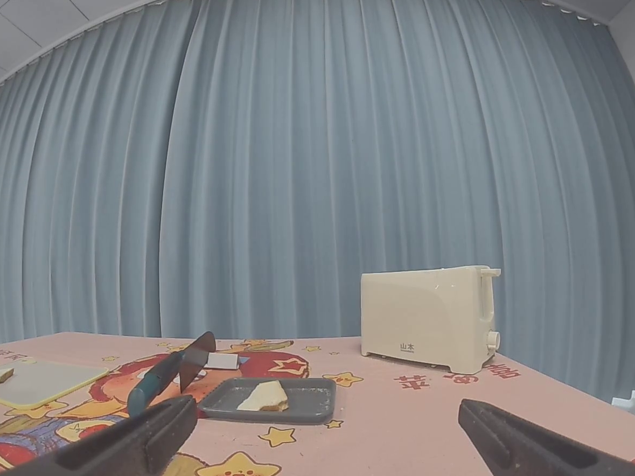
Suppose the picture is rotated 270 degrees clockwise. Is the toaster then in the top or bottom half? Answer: Top
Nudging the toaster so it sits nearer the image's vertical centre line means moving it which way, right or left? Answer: Left
